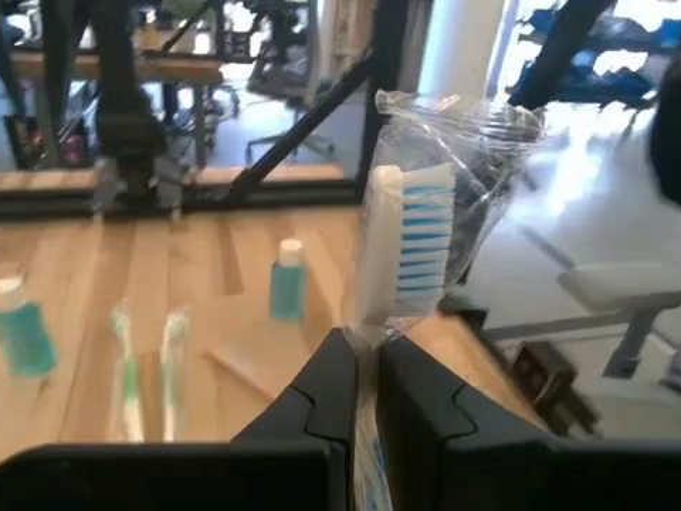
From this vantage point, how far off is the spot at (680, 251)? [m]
~2.684 meters
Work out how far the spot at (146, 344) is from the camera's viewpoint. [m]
~0.445 meters
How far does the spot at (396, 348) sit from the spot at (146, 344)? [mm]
~413 millimeters
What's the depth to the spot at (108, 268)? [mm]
~548 millimeters
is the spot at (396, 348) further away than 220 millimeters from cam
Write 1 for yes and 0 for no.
0
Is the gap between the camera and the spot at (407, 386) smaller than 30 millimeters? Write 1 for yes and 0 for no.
0
